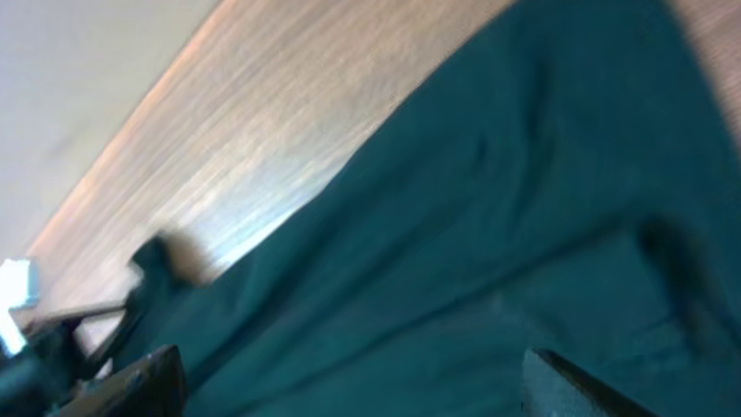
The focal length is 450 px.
Tell me the gap between the fingertips and the dark fabric located at (536, 219). Tell me briefly.
Answer:
16.8 centimeters in a straight line.
